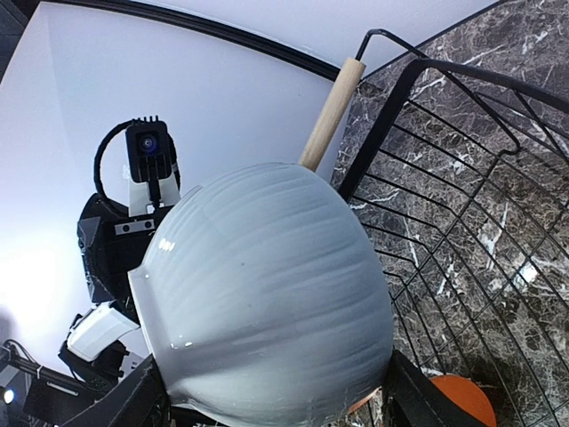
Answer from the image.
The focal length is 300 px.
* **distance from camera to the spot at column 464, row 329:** 10.0in
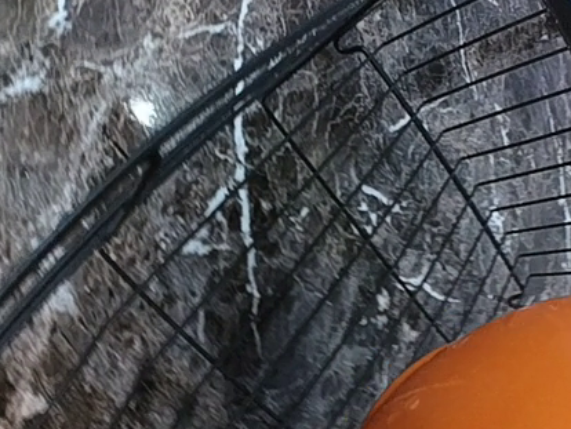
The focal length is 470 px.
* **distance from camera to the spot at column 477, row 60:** 16.8in
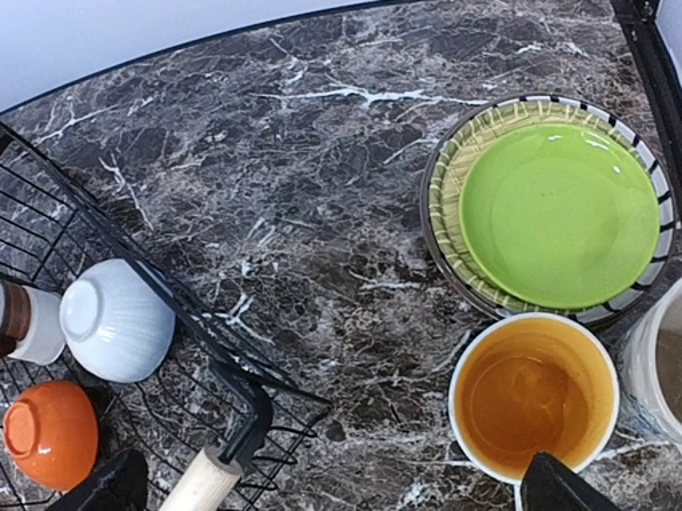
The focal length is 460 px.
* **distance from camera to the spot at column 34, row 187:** 22.4in
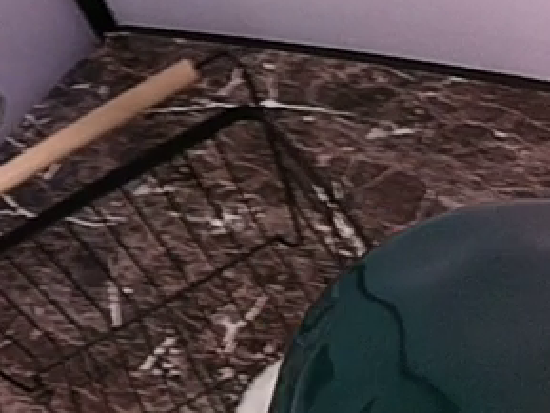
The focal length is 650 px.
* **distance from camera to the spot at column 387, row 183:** 23.1in
